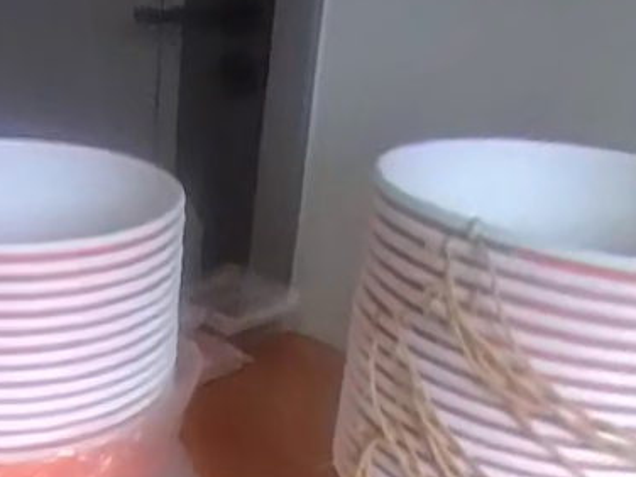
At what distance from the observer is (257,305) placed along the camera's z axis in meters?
0.84

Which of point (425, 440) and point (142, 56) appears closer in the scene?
point (425, 440)

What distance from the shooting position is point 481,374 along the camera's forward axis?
0.34m

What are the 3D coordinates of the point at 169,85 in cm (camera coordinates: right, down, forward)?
(-12.5, -12.7, 82.6)

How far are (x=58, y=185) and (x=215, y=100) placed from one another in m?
0.58

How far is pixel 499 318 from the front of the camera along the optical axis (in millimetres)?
331

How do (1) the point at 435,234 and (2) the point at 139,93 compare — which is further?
(2) the point at 139,93

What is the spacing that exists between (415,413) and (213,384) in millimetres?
422

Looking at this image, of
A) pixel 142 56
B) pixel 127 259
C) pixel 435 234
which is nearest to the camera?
pixel 435 234

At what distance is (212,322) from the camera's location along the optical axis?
2.582 feet

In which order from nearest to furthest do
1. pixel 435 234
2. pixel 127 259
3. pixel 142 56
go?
pixel 435 234 → pixel 127 259 → pixel 142 56

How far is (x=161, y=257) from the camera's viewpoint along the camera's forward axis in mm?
405

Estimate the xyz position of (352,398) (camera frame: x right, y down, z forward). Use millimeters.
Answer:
(14, 65, 390)

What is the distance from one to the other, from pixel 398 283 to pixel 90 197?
0.720 ft

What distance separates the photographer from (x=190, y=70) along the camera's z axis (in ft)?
3.43

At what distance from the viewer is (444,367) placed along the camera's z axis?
34.7 cm

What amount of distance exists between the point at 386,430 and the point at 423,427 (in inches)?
0.71

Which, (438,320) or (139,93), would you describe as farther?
(139,93)

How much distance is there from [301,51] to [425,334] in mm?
660

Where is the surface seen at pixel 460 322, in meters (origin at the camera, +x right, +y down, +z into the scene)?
(0.048, 0.029, 0.334)

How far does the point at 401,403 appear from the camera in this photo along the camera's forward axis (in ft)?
1.19

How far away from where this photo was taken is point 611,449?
33.7 centimetres

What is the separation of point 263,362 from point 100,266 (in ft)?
1.38
